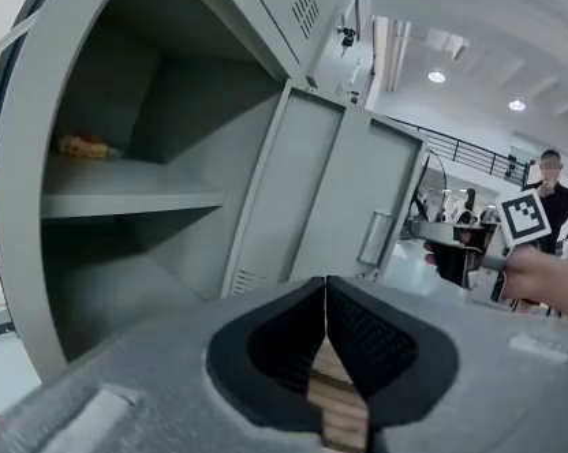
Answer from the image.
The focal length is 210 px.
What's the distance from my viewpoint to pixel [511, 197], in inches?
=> 6.5 inches from the camera.
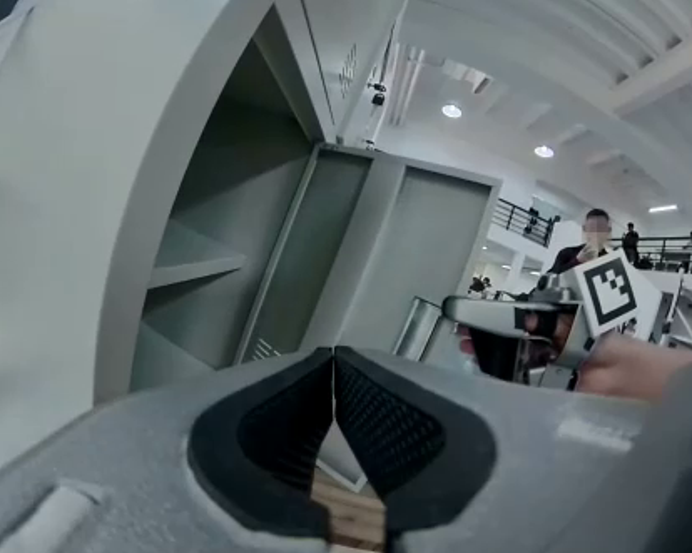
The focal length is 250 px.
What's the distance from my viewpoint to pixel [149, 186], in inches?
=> 3.7 inches from the camera.
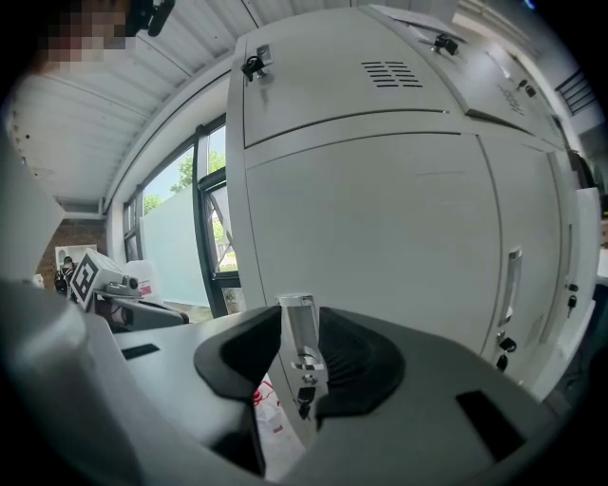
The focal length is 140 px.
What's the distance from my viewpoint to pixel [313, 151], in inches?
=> 5.3 inches from the camera.
